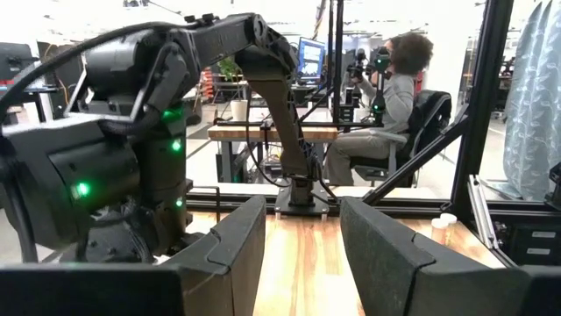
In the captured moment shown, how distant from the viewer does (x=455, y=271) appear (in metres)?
0.049

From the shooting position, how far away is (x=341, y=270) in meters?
0.496

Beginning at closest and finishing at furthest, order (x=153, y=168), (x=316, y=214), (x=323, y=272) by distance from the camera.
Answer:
(x=153, y=168)
(x=323, y=272)
(x=316, y=214)

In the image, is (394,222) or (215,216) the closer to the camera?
(394,222)

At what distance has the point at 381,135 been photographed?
5.371 feet

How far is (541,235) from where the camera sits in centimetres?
61.8

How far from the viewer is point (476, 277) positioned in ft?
0.142

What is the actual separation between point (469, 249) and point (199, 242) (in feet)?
2.076

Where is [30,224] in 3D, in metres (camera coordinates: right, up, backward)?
(-0.181, -0.046, -0.201)

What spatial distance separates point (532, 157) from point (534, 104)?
0.446 metres

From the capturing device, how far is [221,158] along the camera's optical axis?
6.430 feet

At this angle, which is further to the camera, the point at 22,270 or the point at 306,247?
the point at 306,247

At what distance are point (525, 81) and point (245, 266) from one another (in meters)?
3.261

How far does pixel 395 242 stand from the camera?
68 mm

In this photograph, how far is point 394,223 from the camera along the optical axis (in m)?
0.080

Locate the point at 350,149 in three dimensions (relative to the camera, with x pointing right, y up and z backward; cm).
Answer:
(40.7, 6.2, -170.4)

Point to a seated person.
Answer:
(387,96)

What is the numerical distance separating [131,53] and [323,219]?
51.9 centimetres
